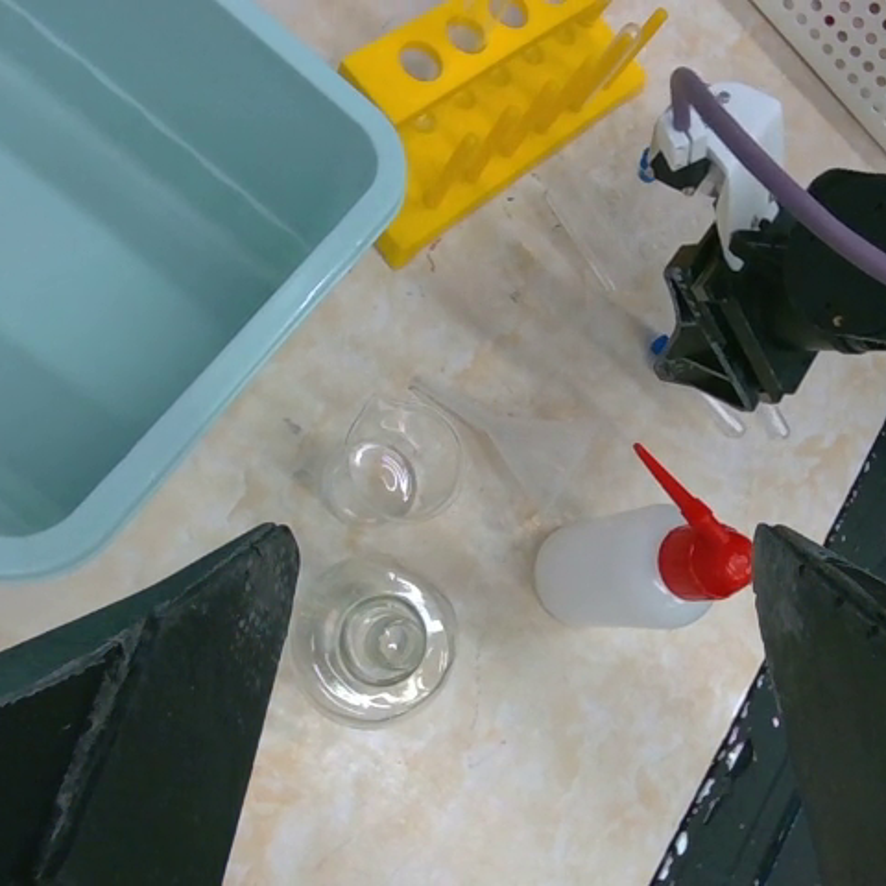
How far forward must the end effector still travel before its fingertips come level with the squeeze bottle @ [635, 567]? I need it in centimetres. 10.9 cm.
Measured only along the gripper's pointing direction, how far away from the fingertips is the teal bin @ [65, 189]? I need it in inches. I'd say 10.5 in.
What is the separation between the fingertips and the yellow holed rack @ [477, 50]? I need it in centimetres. About 33.8 cm.
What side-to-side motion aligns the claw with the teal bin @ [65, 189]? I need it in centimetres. Roughly 22.7 cm left for the teal bin @ [65, 189].
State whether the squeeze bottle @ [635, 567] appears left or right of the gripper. Right, no doubt.
